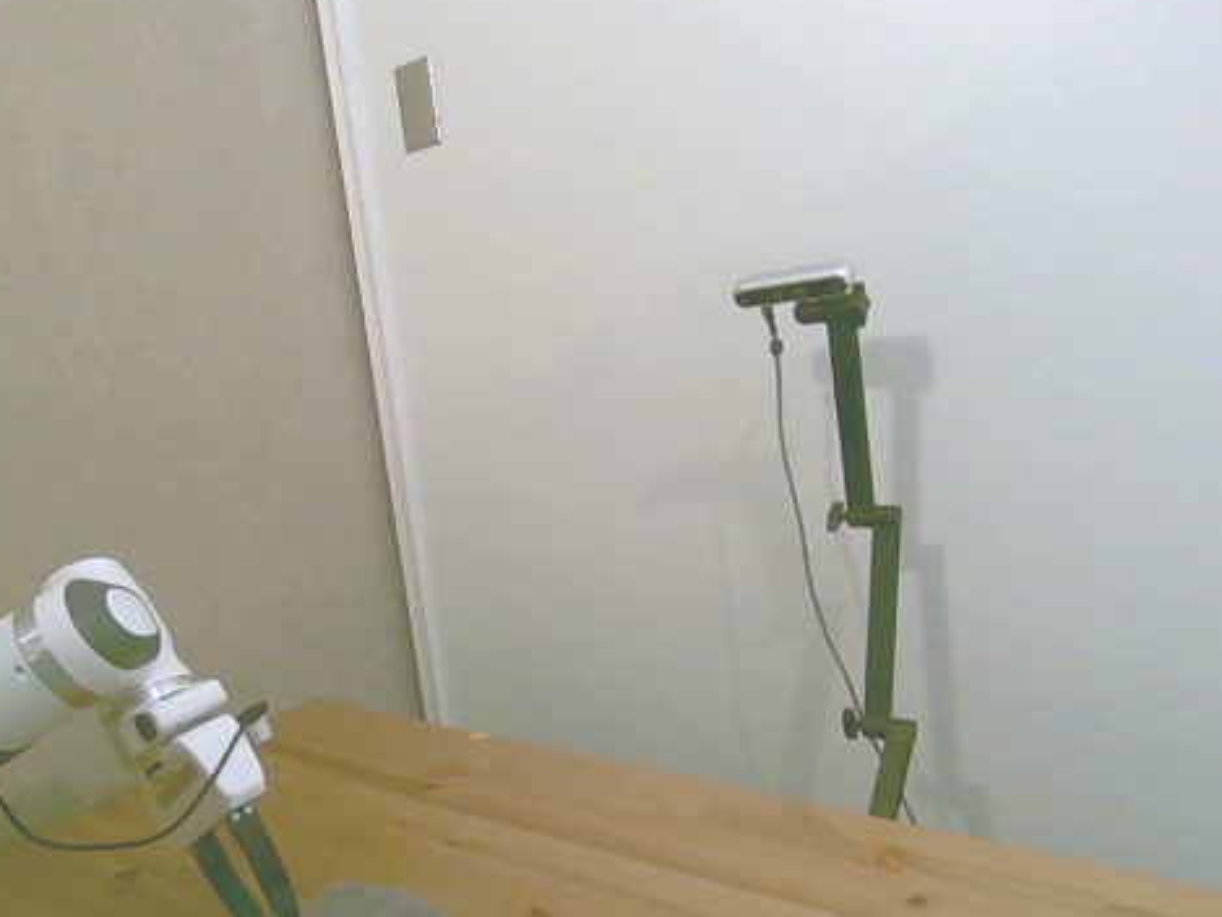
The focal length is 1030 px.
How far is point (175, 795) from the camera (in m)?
0.88
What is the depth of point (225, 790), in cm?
79.5
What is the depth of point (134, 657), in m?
0.80
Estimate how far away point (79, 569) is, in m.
0.86
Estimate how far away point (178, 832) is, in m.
0.91
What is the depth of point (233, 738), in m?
0.82
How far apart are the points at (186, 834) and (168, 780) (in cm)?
5.2
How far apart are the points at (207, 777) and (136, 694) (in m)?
0.11
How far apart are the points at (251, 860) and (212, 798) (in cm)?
6.0
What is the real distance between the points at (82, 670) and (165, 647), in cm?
11.7
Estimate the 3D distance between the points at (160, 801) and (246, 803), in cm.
13.4
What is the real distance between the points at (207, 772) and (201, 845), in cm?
14.2
